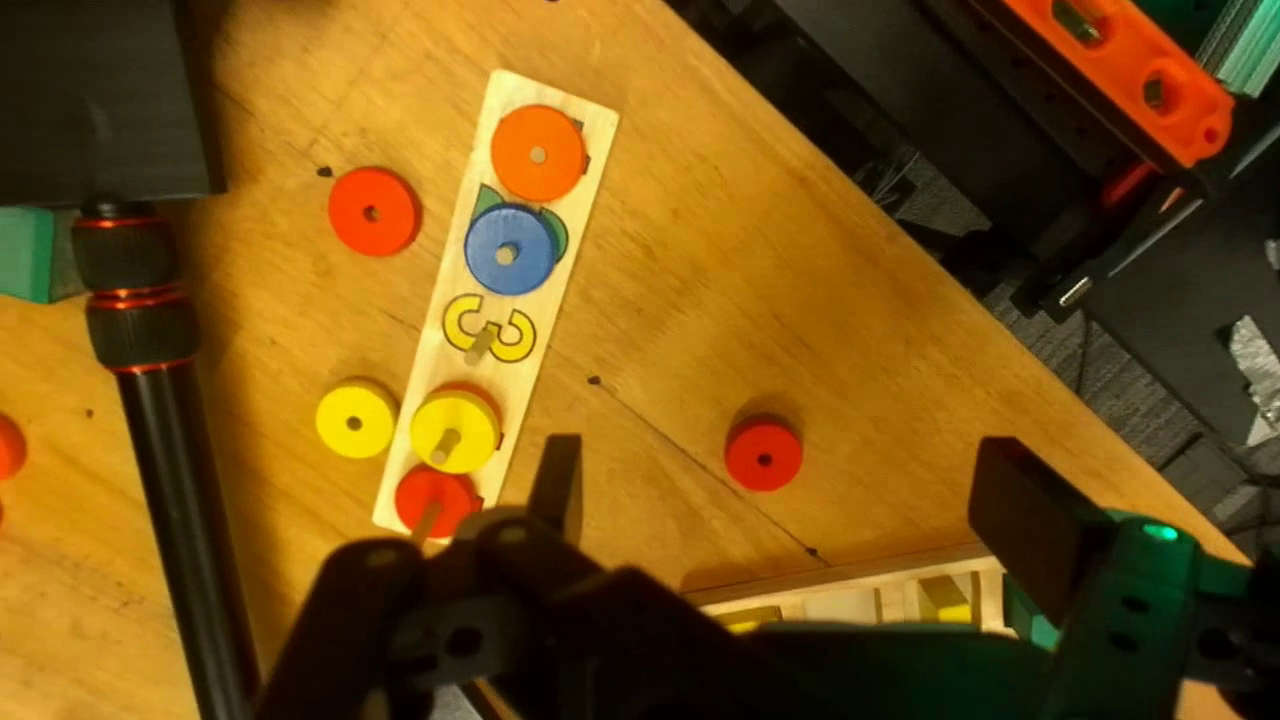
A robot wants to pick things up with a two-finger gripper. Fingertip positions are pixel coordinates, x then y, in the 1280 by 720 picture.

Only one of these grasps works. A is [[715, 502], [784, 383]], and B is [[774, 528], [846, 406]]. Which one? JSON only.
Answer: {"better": "A", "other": "slips"}

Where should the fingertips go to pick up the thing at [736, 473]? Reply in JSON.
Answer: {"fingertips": [[704, 473], [817, 426]]}

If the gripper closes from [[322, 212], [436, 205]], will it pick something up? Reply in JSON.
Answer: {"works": true}

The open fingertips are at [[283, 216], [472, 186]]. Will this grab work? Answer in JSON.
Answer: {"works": false, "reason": "blocked"}

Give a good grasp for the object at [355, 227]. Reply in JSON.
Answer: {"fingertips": [[350, 143], [408, 274]]}

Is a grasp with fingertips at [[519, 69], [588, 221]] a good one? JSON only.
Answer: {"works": true}

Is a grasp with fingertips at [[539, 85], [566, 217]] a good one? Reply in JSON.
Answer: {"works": true}

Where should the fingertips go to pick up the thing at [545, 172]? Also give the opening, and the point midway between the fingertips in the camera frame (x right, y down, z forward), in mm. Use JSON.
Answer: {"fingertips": [[542, 75], [571, 225]], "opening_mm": 58, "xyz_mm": [-35, -85, 295]}

